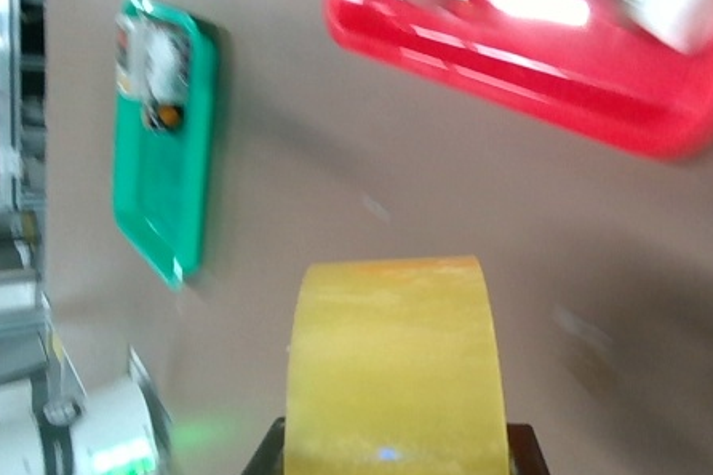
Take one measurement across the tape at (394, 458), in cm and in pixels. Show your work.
Real span: about 4.6 cm
Opposite edges: (286, 441), (505, 433)
Span in the image = sqrt((505 - 286)^2 + (441 - 433)^2) = 219 px
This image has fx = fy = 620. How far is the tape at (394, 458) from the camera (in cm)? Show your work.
Distance = focal length * real span / span in the image = 620 * 4.6 / 219 = 13.0 cm
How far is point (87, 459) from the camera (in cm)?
86.6
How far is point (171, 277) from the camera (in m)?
0.782
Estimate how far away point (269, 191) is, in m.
0.628
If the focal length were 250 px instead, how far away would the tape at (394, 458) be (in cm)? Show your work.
Distance = focal length * real span / span in the image = 250 * 4.6 / 219 = 5.3 cm
